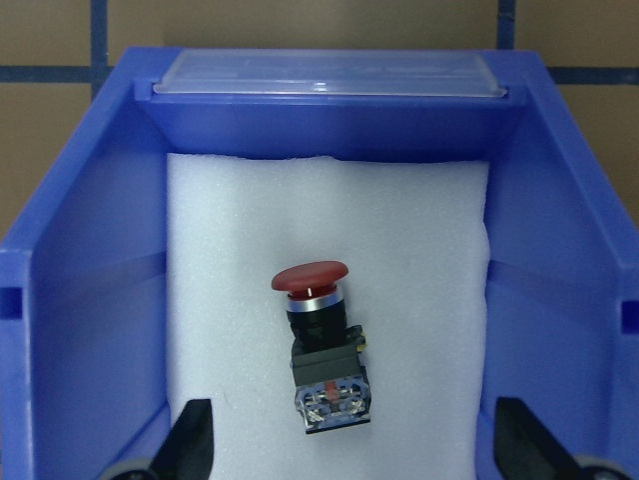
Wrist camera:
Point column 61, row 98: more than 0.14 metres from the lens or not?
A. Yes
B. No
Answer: A
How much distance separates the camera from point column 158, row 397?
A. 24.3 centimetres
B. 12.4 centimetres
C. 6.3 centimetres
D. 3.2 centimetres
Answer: A
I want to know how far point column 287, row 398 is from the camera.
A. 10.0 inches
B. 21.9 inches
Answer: A
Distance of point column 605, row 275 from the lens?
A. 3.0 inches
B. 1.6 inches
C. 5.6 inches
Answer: C
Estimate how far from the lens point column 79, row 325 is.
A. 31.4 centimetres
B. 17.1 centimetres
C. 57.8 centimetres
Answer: B
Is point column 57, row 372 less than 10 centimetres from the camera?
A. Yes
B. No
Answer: B
